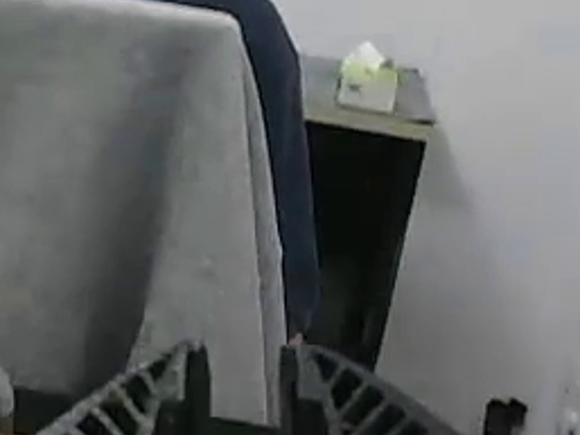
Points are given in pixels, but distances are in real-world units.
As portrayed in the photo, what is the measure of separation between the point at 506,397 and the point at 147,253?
152.1 cm

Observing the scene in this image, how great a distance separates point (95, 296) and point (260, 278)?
0.09 m

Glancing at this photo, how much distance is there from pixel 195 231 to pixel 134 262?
0.148 feet

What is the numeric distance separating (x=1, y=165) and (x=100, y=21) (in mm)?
88

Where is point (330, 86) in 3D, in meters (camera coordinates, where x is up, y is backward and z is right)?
(0.224, -1.741, 0.069)

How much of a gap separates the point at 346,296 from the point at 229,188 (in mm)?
1322

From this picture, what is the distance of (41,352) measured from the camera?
55.0 centimetres

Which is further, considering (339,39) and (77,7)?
(339,39)

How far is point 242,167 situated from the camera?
52.4 centimetres

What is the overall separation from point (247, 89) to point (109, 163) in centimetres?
8.0

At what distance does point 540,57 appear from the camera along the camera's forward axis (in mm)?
1748

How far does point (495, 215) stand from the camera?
1.85 m

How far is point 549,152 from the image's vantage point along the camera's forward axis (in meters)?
1.79

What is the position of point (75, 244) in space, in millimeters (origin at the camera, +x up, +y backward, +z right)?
(-14, -538, -112)

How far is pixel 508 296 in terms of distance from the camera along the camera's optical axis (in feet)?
6.20

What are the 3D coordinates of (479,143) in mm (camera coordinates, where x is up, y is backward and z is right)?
(134, -1827, 340)

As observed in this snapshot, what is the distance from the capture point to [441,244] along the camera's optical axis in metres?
1.90

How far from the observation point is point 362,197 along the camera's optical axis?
69.93 inches

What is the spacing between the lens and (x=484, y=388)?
6.372 ft
